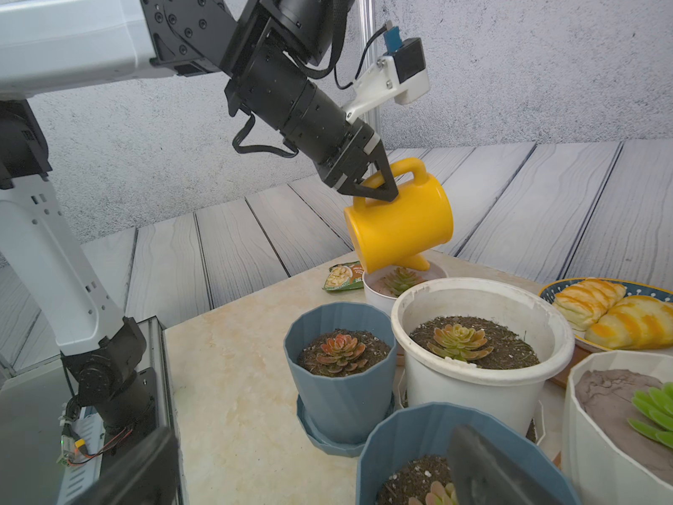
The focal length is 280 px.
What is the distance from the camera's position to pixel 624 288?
45.0cm

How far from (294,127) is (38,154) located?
272mm

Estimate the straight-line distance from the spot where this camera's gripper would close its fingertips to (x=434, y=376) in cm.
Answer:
21.0

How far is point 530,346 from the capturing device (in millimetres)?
312

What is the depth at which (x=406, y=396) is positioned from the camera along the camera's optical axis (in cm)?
37.6

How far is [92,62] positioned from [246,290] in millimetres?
549

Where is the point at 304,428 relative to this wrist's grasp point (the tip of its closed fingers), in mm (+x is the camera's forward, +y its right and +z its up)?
(261, -36, -156)

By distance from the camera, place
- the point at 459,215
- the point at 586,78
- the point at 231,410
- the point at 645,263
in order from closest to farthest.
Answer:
1. the point at 231,410
2. the point at 645,263
3. the point at 586,78
4. the point at 459,215

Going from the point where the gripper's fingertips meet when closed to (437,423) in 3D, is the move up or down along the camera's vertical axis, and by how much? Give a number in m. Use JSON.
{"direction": "down", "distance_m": 0.076}

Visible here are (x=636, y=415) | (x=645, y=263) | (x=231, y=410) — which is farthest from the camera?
(x=645, y=263)

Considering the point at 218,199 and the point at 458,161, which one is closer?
the point at 458,161

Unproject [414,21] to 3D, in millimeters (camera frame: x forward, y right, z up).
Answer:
(783, 197, 555)

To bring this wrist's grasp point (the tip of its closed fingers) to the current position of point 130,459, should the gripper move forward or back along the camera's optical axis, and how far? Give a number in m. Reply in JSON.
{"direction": "back", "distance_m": 0.023}

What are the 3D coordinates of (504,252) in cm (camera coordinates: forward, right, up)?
(64.5, 36.1, -0.2)

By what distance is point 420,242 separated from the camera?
1.216ft

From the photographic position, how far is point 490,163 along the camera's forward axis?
0.669 metres

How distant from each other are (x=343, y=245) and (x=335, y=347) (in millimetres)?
531

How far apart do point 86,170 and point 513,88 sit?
3.509 ft

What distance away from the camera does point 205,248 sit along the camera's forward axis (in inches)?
30.19

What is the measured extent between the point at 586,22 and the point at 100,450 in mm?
987

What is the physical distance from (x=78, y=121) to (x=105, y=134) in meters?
0.060

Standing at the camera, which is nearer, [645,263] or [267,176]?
[645,263]

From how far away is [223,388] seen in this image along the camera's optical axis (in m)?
0.429

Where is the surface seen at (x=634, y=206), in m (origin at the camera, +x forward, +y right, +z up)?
(0.484, 0.463, 0.066)

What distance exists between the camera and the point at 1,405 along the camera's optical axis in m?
0.454

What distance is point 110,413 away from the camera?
13.90 inches

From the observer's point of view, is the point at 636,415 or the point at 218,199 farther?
the point at 218,199
